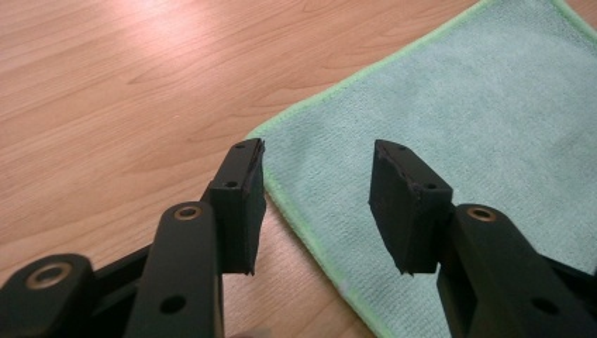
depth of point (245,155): 9.2 centimeters
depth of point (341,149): 15.9 centimeters
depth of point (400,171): 8.3 centimeters
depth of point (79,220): 13.5 centimeters
